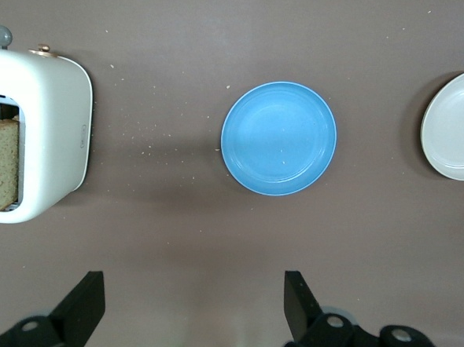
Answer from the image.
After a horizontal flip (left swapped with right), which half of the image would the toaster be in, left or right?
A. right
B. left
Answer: A
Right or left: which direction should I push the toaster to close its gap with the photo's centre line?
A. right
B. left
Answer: A
